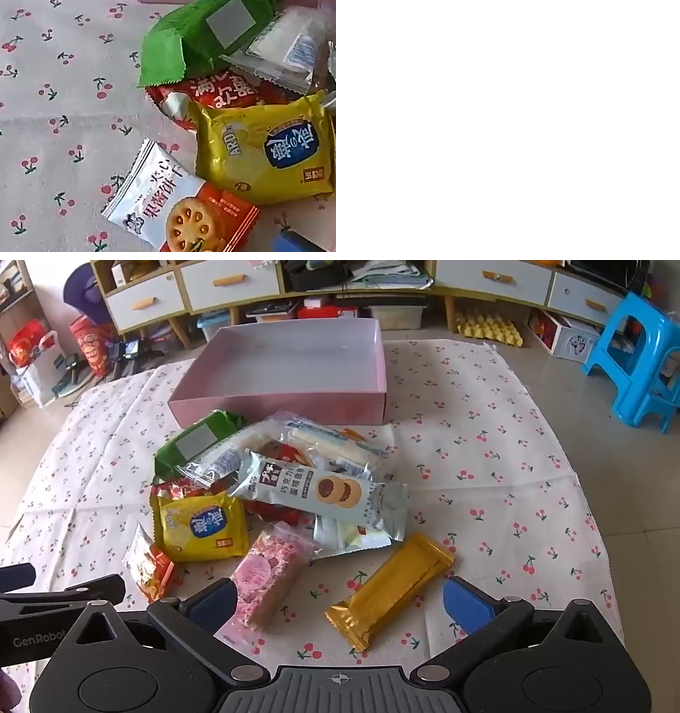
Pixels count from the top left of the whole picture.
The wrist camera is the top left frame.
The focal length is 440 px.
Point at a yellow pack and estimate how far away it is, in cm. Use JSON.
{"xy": [272, 152], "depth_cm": 22.8}
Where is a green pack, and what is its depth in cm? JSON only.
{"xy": [213, 26], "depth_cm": 25.2}
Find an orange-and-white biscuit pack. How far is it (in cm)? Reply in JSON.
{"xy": [184, 220], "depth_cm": 21.6}
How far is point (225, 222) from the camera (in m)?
0.21
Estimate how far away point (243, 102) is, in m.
0.25
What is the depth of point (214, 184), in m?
0.22
